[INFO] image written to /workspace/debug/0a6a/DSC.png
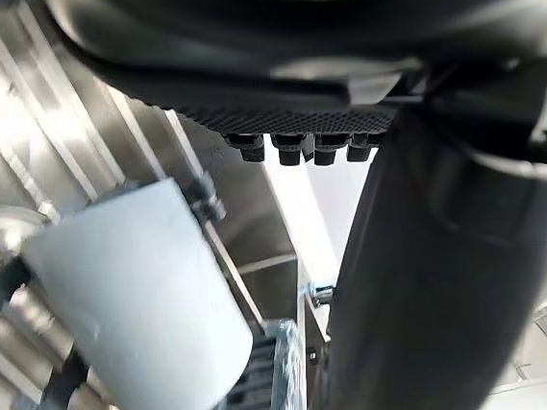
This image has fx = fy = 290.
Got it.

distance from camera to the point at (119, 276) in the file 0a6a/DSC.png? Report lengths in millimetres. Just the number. 129
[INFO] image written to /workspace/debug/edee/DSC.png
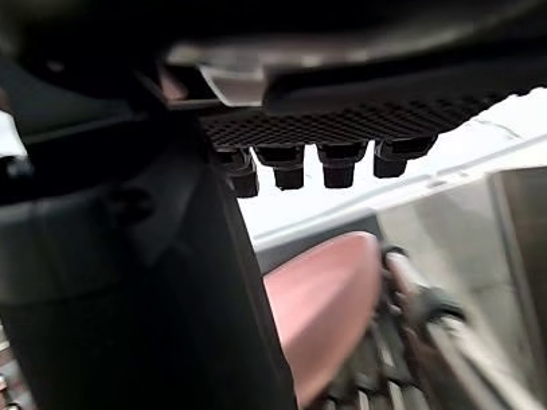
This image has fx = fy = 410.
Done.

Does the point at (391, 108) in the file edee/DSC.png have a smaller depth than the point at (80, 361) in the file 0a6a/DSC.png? Yes.
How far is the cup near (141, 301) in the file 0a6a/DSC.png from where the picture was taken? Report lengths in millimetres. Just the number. 131
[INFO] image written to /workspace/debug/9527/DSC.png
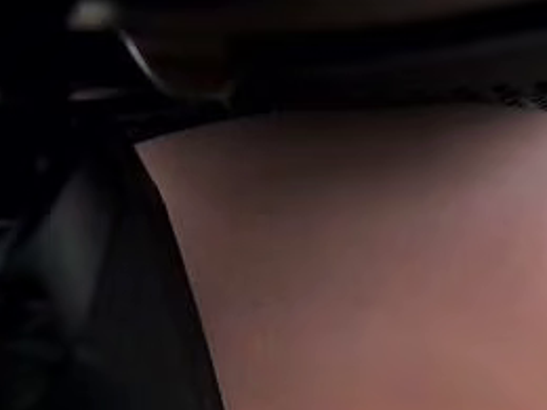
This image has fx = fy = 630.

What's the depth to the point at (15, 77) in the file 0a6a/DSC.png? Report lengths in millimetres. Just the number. 182
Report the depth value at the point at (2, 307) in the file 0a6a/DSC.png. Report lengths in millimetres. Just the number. 130
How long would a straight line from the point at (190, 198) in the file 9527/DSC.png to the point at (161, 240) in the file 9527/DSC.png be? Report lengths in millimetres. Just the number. 17
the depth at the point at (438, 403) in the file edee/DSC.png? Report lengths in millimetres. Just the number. 67
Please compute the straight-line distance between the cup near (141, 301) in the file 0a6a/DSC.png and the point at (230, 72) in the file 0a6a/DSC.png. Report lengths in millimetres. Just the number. 116
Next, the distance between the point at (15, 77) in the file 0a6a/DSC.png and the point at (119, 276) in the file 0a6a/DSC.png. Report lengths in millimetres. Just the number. 147
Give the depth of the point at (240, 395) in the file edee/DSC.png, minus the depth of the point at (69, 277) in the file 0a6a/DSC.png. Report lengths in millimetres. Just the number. -73
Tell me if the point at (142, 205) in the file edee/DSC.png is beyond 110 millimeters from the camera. No.
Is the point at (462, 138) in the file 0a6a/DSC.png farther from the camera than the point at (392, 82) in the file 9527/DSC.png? No.
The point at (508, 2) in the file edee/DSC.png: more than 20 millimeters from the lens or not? Yes.
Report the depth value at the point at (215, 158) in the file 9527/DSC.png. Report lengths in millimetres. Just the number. 80
